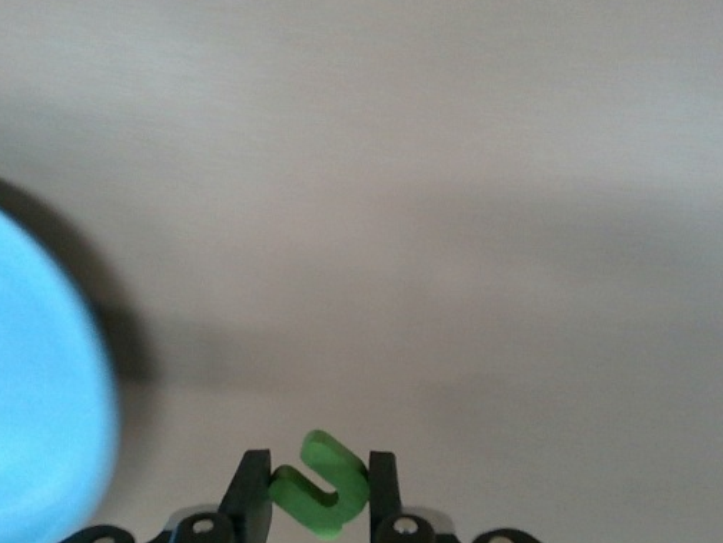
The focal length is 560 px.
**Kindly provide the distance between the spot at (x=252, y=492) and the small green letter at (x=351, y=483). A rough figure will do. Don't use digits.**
twenty-six millimetres

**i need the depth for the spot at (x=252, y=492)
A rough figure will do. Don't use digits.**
one hundred thirty-three millimetres

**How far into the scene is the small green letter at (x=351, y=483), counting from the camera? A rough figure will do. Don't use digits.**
one hundred forty-four millimetres

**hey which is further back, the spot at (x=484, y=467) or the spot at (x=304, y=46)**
the spot at (x=484, y=467)

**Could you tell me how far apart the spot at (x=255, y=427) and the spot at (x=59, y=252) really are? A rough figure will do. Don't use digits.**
one hundred twenty millimetres

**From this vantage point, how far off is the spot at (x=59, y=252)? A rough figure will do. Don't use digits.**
two hundred forty-six millimetres

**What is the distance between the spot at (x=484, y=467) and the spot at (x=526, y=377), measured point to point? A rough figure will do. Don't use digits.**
forty-nine millimetres

